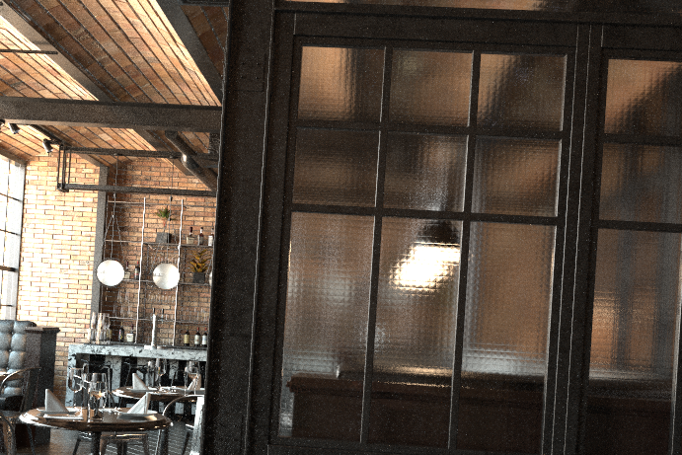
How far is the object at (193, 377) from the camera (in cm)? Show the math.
Endpoints: (195, 362), (195, 394)
Real span ≈ 24.9 cm
Span in pixels = 394 - 362 = 32 px
Focal length ≈ 880 px
Distance from the camera = focal length × real span / span in pixels = 880 × 24.9 / 32 = 684.8 cm
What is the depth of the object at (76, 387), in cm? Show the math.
Endpoints: (79, 368), (76, 407)
Real span ≈ 23.2 cm
Span in pixels = √((79 - 76)² + (407 - 368)²) = 39 px
Distance from the camera = focal length × real span / span in pixels = 880 × 23.2 / 39 = 523.5 cm
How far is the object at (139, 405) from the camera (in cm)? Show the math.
Endpoints: (120, 416), (151, 392)
Real span ≈ 22.9 cm
Span in pixels = √((151 - 120)² + (416 - 392)²) = 39 px
Distance from the camera = focal length × real span / span in pixels = 880 × 22.9 / 39 = 516.7 cm
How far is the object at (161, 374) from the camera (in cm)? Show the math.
Endpoints: (160, 358), (159, 389)
Real span ≈ 24.4 cm
Span in pixels = √((160 - 159)² + (389 - 358)²) = 31 px
Distance from the camera = focal length × real span / span in pixels = 880 × 24.4 / 31 = 692.6 cm
